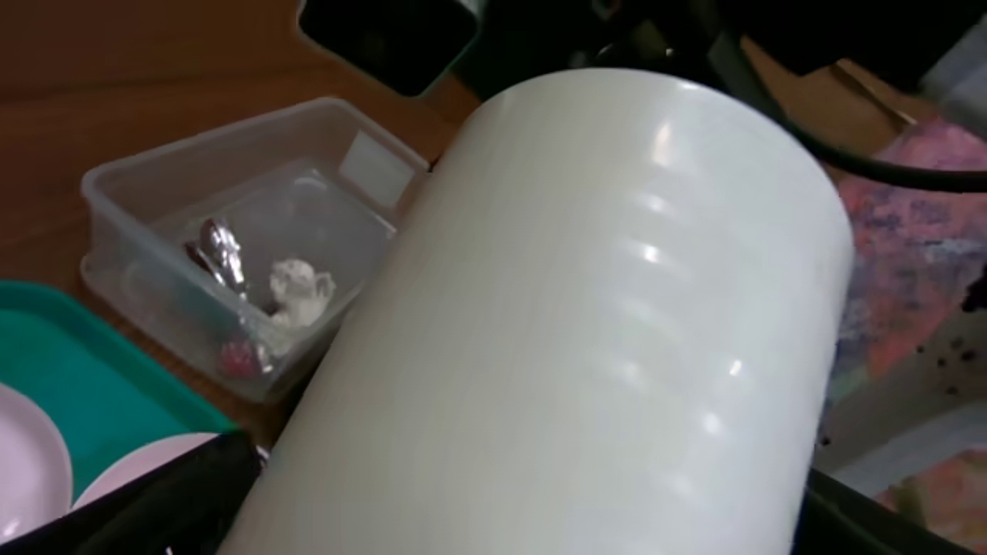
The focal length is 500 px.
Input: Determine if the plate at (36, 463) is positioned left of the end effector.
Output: yes
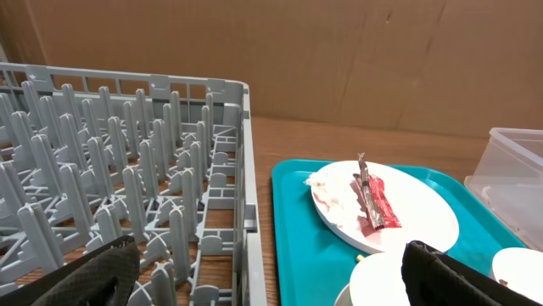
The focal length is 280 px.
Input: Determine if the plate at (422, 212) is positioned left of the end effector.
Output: no
